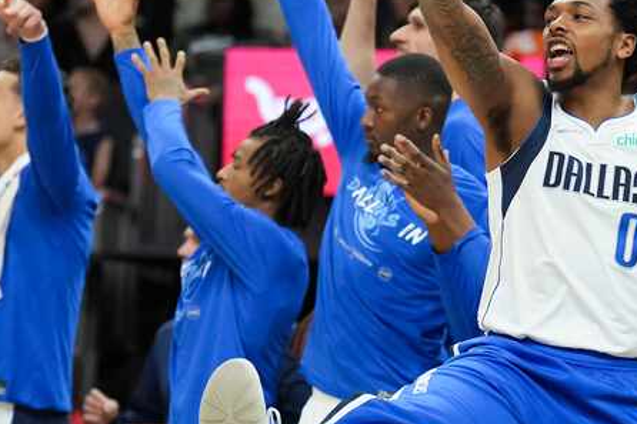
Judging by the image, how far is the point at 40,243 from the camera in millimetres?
13645

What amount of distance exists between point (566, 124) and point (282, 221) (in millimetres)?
3297

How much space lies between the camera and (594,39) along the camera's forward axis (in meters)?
10.8

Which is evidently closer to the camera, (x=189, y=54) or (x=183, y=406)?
(x=183, y=406)

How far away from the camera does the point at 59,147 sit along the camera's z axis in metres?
13.4

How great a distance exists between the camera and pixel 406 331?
12.7m

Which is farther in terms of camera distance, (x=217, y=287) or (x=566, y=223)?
(x=217, y=287)

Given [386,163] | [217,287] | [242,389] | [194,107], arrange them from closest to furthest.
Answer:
[242,389], [386,163], [217,287], [194,107]

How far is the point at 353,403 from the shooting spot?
10.1 m

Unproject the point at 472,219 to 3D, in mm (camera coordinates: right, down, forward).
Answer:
(453, 21, 11692)

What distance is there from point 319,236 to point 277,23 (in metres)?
6.36

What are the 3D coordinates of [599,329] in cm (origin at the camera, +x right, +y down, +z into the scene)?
(72, 30, 1022)

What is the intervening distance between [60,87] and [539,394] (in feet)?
11.8

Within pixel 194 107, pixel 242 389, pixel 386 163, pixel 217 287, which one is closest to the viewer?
pixel 242 389

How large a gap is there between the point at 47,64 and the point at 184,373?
1.14 meters

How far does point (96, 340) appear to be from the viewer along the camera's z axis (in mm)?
21428

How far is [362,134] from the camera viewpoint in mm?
13232

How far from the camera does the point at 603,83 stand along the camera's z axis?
10755mm

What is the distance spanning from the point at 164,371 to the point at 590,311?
6.59 m

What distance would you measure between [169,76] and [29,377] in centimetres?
122

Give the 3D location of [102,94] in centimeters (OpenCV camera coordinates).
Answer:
(-133, -72, 2429)

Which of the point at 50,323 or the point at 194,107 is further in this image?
the point at 194,107

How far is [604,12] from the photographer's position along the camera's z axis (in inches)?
427
